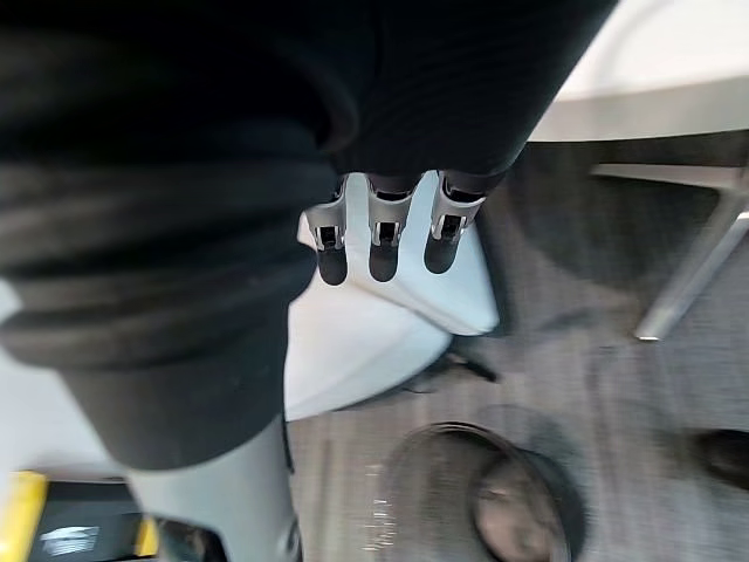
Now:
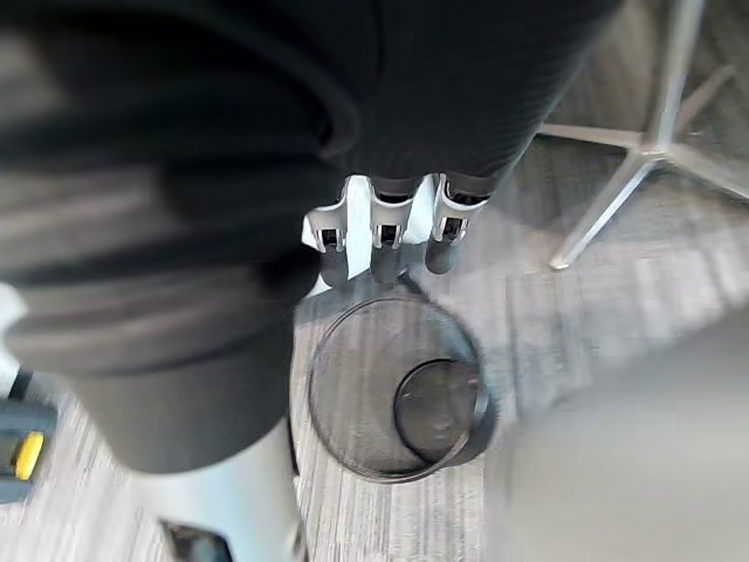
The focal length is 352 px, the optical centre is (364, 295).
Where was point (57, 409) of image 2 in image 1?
hidden
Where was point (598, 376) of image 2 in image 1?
[714, 476]
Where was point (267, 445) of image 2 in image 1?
on the gripper
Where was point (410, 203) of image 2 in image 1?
on the gripper
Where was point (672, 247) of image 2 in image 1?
out of view
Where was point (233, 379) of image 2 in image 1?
on the gripper
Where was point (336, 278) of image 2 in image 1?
on the gripper
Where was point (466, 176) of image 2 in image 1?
on the gripper
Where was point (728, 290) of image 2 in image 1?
out of view
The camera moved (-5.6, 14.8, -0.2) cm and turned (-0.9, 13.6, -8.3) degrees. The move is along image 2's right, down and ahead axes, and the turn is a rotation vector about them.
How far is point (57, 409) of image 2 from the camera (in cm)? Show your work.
Match in image 1: hidden, so can't triangulate
Estimated depth ≈ 109.6 cm
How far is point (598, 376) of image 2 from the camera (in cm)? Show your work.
Match in image 1: (714, 476)
Lens distortion: too large to triangulate
Estimated depth ≈ 50.6 cm
